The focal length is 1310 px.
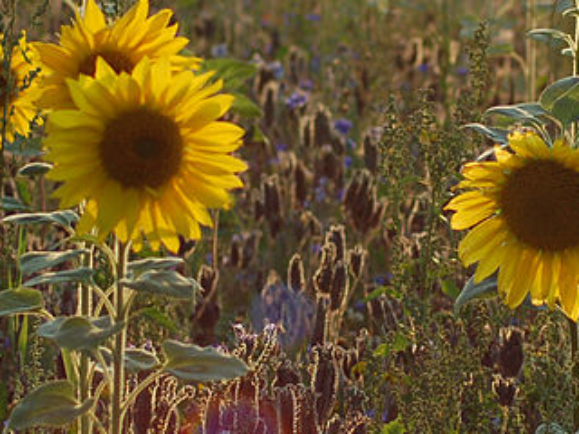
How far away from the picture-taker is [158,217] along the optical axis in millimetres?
2230

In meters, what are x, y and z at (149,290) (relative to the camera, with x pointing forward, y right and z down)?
(2.12, -0.22, 0.12)

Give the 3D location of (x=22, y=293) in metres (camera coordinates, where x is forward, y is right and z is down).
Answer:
(2.29, -0.45, 0.13)

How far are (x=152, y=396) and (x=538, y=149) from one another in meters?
1.00

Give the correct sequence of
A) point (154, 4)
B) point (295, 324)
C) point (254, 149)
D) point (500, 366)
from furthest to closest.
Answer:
1. point (154, 4)
2. point (254, 149)
3. point (295, 324)
4. point (500, 366)

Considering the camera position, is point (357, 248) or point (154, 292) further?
point (357, 248)

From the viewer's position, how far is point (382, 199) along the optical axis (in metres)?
4.32

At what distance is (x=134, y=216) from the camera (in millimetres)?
2193

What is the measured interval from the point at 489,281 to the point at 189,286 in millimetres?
749

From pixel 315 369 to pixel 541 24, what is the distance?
3750 mm

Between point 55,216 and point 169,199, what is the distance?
343 millimetres

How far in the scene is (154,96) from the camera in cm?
218

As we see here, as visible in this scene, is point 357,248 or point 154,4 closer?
point 357,248

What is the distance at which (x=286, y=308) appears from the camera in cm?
365

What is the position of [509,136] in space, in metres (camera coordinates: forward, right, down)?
(2.53, 0.43, -0.16)

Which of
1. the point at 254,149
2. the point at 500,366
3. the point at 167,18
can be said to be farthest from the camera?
the point at 254,149

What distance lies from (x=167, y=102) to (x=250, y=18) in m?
4.83

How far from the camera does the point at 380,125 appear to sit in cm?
503

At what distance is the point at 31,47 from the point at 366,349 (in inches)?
52.6

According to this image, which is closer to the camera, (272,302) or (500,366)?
(500,366)

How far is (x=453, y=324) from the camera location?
3409 mm

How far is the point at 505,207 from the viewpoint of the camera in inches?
97.9

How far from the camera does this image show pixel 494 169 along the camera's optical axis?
97.5 inches
